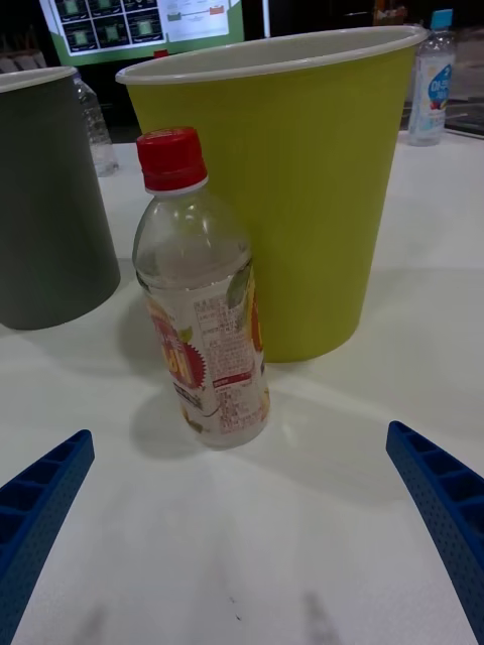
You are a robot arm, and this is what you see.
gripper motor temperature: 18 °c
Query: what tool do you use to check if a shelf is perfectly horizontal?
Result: a spirit level
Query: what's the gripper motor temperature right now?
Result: the gripper motor is at 18 °c.
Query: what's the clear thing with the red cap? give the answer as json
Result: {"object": "plastic bottle"}
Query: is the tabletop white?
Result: yes, the tabletop is white.
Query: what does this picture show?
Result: a few bottles and cup-shaped bins sit on a white table, with blue gripper fingers at the sides and a lit screen in the background.
Query: The spot at pixel (291, 65) — depth?
Result: Depth: 193 mm.
